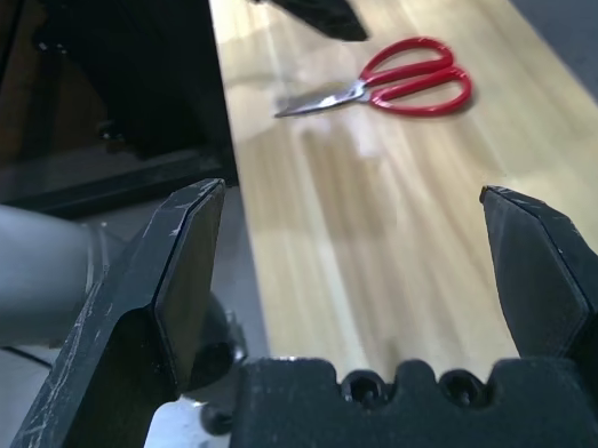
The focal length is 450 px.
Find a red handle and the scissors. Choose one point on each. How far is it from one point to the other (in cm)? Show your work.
Red handle: pixel (381, 98), depth ≈ 38.2 cm
Scissors: pixel (439, 71), depth ≈ 39.2 cm
Gap in the image plane ≈ 5.9 cm
Depth gap = 39.2 − 38.2 = 1.0 cm
Straight-line distance = √(gap in the image plane² + depth gap²) = √(5.9² + 1.0²) = 6.0 cm
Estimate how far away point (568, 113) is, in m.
0.361
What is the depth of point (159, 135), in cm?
109.3
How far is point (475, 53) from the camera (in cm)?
41.1
